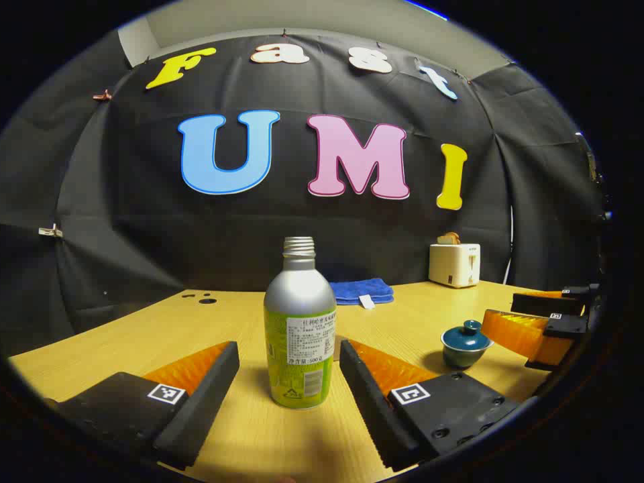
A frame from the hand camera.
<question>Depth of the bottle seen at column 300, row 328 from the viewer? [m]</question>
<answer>Its depth is about 0.154 meters.</answer>
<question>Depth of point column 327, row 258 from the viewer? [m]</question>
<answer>Its depth is about 0.706 meters.</answer>
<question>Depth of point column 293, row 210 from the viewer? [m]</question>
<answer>Its depth is about 0.646 meters.</answer>
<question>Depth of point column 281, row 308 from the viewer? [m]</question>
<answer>Its depth is about 0.157 meters.</answer>
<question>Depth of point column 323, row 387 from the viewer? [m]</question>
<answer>Its depth is about 0.166 meters.</answer>
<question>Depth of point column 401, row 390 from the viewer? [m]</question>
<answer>Its depth is about 0.071 meters.</answer>
